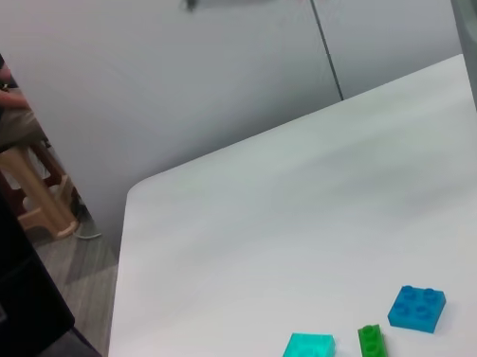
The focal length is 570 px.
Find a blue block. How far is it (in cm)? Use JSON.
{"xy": [417, 309], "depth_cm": 40.5}
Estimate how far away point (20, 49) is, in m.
0.71
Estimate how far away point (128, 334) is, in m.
0.49
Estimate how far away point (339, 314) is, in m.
0.43
